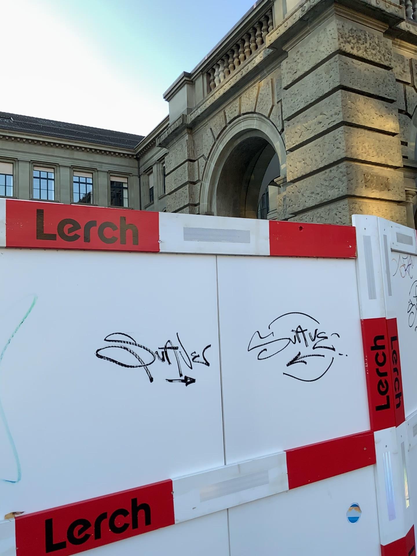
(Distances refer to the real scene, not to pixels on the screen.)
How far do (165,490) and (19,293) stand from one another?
2.70 feet

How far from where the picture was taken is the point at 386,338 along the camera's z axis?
85.4 inches

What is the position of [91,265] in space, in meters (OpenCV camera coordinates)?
(-0.39, -0.02, 1.56)

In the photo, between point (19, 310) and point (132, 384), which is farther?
point (132, 384)

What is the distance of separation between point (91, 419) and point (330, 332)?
110 cm

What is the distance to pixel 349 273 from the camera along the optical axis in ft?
7.11

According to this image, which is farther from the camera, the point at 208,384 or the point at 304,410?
the point at 304,410

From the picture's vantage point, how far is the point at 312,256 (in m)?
2.04

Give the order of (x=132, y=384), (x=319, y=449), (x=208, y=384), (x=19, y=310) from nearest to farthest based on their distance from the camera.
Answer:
(x=19, y=310)
(x=132, y=384)
(x=208, y=384)
(x=319, y=449)

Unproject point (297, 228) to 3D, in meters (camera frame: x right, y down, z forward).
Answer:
(0.39, -0.19, 2.00)

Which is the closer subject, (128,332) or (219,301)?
(128,332)

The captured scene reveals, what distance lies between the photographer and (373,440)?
2098 millimetres

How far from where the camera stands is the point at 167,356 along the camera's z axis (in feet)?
5.48

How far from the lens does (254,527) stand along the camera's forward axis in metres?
1.77

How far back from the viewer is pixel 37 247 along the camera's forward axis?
1477mm

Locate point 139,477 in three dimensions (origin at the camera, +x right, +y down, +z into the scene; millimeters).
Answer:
(-235, 705, 1582)

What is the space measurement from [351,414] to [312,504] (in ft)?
1.36

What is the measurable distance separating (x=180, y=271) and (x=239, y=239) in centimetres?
28

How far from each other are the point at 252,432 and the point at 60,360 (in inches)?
31.6

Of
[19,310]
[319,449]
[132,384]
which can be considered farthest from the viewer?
[319,449]

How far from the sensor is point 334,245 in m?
2.11

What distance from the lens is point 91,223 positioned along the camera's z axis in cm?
155

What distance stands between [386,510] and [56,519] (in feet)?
4.87
